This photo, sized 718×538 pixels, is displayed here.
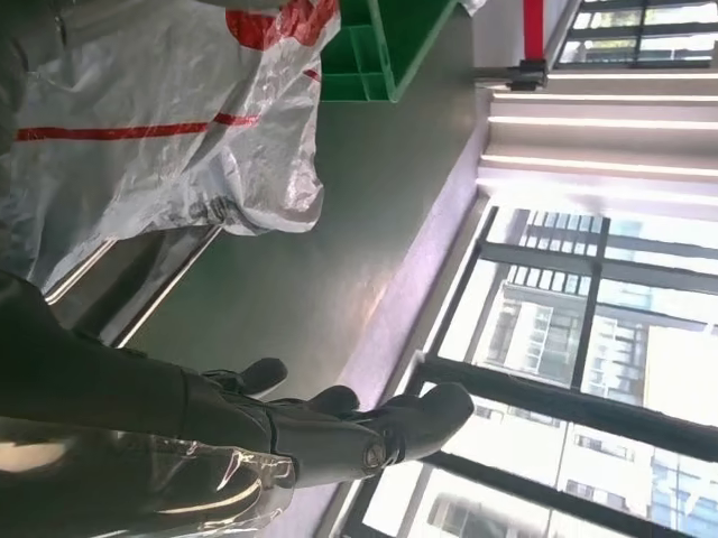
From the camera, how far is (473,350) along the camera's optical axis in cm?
293.8

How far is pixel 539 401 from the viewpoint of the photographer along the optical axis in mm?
2542

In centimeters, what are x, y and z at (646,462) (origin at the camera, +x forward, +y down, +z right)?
(225.1, 89.5, 132.6)

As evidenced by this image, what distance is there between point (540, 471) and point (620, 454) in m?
0.380

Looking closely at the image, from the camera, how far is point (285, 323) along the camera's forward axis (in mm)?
544

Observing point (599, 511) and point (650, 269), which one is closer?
point (599, 511)

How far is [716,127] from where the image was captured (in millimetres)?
2574

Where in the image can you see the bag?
(148, 122)

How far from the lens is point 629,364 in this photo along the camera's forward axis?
8.747ft

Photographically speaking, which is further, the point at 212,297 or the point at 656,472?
the point at 656,472

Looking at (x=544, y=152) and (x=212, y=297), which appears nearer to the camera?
(x=212, y=297)

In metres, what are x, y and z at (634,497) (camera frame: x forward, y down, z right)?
(2.167, 1.018, 1.225)

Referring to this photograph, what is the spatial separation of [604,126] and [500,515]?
2.151 m

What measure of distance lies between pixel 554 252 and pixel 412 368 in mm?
1315

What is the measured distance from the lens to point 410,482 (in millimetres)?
2450

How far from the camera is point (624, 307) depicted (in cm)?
290.8

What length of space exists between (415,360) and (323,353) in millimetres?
2183

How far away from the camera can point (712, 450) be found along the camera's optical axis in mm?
2187
